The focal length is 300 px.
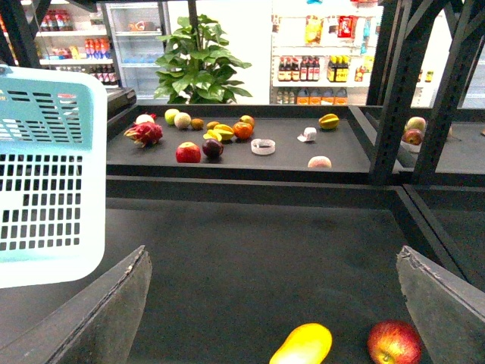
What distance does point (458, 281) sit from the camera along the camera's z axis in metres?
0.079

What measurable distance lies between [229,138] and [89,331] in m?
1.280

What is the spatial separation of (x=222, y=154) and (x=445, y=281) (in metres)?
1.144

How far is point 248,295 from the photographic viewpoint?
2.059 feet

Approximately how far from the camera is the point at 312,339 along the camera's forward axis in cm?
48.7

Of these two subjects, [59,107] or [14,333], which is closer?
[59,107]

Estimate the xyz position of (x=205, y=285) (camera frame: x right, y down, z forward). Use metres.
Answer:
(-0.082, 0.216, 0.651)

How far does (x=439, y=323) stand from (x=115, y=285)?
0.086 meters

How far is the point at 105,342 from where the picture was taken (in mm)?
70

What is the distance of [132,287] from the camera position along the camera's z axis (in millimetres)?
82

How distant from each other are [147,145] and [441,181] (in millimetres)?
1089

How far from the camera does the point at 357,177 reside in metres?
0.921

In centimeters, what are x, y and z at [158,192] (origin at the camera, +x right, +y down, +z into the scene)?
(-25.6, 2.3, 91.9)

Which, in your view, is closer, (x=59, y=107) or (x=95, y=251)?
(x=95, y=251)

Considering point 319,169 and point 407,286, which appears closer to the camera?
point 407,286

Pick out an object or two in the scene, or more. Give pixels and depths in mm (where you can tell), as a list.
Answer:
- back shelf [356, 163]
- red apple [394, 342]
- mango [304, 345]: 478 mm
- tape roll [263, 147]: 1224 mm

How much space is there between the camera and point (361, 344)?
52.9 centimetres

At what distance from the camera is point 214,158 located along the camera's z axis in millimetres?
1174
